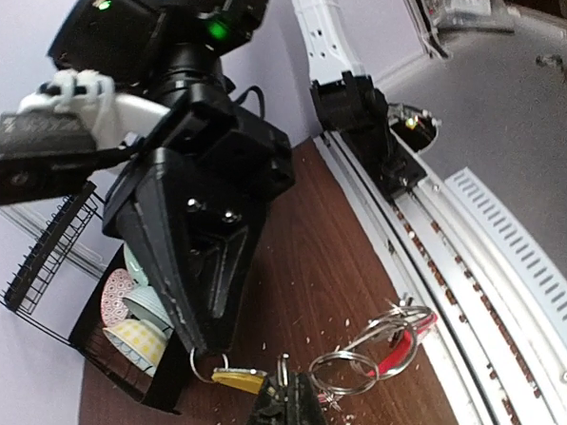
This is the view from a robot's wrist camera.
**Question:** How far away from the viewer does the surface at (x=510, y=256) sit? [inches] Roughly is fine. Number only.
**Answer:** 11

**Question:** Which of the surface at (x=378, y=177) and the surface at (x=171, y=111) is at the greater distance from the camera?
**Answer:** surface at (x=378, y=177)

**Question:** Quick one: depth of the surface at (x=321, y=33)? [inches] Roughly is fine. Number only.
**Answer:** 14

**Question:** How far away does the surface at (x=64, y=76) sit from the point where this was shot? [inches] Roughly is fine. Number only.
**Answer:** 4

